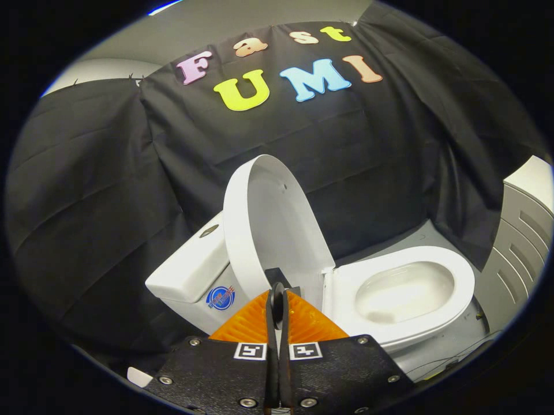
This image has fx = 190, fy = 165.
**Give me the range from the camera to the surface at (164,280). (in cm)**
About 20.6 centimetres from the camera.

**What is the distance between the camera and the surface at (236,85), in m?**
Maybe 0.915 metres.

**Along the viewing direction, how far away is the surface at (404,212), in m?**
The depth is 1.051 metres.

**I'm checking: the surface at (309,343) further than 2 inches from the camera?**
Yes.

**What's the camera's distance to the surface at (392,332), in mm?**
223 millimetres, roughly.

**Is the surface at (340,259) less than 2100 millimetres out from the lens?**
Yes.

